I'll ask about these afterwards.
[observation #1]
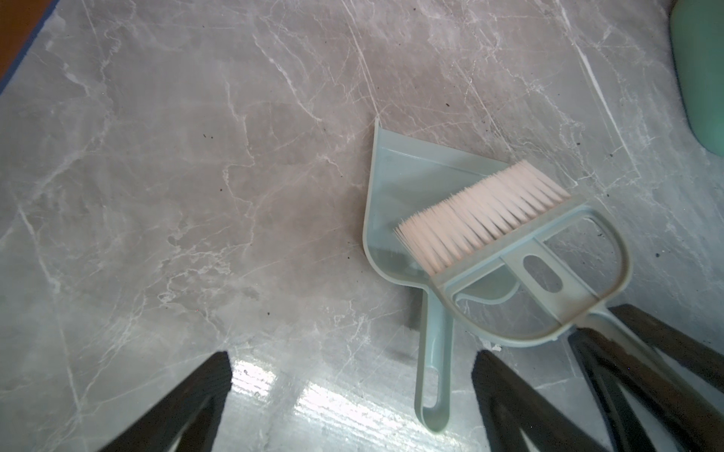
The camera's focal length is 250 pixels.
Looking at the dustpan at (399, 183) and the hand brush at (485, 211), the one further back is the dustpan.
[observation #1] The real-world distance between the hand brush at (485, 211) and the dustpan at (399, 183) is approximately 7 cm.
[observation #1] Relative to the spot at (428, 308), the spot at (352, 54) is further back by 4 cm.
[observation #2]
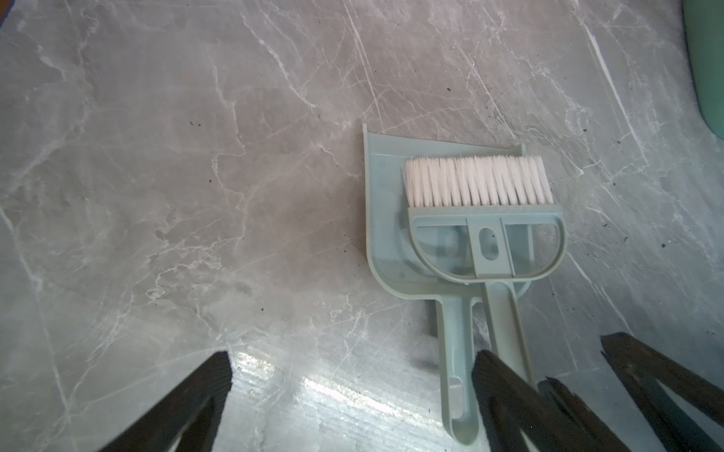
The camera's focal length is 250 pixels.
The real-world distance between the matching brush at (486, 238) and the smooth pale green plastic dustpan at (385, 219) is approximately 7 cm.
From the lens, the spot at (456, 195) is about 19 cm away.
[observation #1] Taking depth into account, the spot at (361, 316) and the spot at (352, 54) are 20 cm apart.
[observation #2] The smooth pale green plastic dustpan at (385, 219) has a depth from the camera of 19 cm.
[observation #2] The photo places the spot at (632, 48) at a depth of 24 cm.
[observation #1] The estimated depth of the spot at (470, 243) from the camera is 15 cm.
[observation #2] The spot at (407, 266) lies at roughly 19 cm from the camera.
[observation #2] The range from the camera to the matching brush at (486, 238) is 18 cm.
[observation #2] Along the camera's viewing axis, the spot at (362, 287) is 19 cm out.
